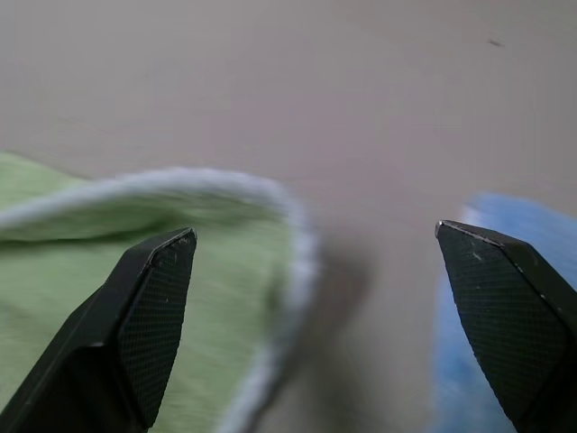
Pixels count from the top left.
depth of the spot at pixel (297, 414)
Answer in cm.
11.7 cm
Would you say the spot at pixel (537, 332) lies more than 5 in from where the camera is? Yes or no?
no
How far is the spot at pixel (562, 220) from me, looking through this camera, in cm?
12.7 cm
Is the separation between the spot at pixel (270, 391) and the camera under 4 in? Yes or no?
no
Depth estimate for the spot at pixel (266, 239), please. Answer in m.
0.147 m
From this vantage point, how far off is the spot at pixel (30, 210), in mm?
158 mm
